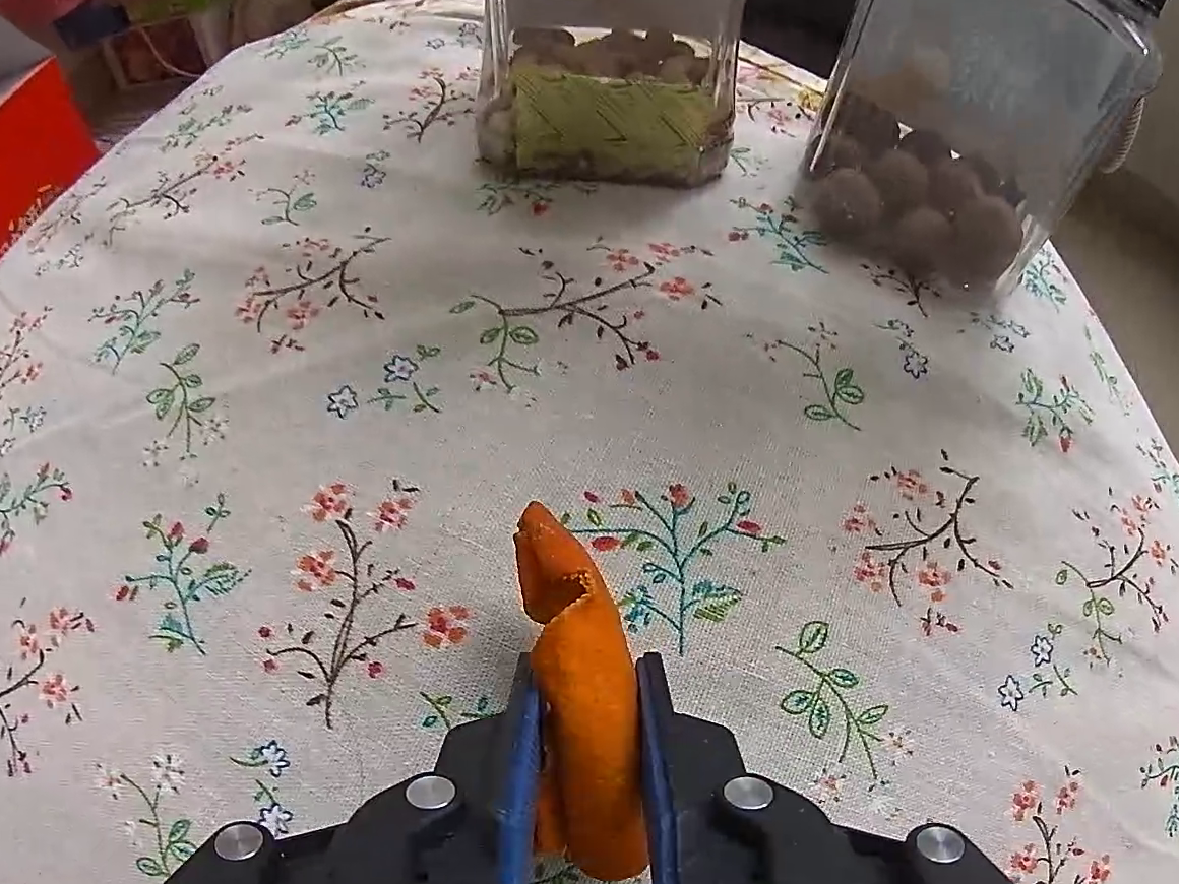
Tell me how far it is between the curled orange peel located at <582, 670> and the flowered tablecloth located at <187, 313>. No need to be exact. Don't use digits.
Eighteen centimetres
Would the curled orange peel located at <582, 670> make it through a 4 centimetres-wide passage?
Yes
